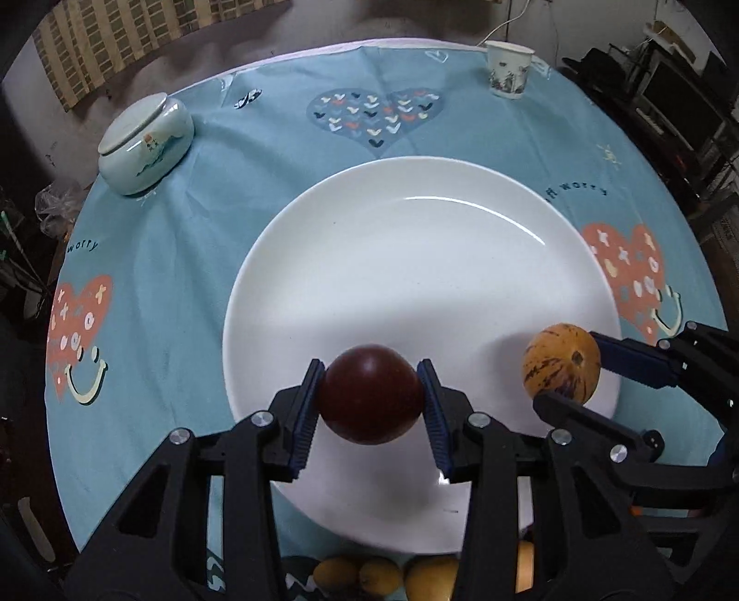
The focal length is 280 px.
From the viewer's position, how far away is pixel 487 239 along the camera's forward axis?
0.635 ft

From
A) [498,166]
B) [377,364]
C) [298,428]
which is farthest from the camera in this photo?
[498,166]

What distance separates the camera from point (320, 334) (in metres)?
0.171

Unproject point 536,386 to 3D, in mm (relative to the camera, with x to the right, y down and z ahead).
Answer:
(83, 47, 120)

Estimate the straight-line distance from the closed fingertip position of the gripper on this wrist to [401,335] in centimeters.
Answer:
4.6

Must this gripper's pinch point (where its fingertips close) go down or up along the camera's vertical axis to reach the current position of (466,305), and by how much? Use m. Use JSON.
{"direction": "up", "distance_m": 0.027}

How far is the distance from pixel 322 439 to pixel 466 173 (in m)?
0.205

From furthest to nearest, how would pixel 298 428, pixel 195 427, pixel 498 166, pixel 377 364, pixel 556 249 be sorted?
1. pixel 498 166
2. pixel 556 249
3. pixel 195 427
4. pixel 377 364
5. pixel 298 428

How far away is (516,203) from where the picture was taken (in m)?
0.187

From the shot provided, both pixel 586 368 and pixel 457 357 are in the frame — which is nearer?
pixel 586 368

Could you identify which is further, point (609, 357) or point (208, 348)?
point (208, 348)

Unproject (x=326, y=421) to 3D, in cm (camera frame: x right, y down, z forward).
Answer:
(-1.7, 5.0, 10.3)

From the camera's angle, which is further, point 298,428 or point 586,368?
point 586,368

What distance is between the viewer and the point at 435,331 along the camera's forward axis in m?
0.171

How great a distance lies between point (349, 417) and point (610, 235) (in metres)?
0.289

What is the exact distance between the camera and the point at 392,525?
112 millimetres

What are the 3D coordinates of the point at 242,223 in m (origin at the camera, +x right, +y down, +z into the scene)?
(-0.105, -0.058, 0.212)

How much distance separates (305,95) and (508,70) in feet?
0.906

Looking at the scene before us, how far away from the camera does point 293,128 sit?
0.263 meters

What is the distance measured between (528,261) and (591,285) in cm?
5.3

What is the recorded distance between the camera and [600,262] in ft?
0.629

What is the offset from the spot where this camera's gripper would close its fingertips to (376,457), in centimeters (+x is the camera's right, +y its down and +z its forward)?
(0.4, 5.8, 1.2)

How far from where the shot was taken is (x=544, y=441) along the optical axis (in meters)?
0.064

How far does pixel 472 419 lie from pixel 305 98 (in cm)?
37.3

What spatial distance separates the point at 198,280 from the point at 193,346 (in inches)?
2.02

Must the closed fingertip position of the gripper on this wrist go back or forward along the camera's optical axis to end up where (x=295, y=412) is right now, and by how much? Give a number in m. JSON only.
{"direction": "back", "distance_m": 0.049}

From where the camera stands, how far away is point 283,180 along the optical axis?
9.10 inches
